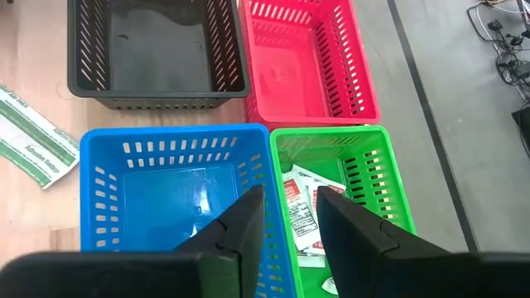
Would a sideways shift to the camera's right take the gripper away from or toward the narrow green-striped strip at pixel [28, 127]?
away from
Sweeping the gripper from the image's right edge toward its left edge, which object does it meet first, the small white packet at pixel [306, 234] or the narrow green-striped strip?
the small white packet
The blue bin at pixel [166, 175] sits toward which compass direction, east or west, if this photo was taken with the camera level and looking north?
west
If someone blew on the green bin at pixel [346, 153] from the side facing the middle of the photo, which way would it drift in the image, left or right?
right
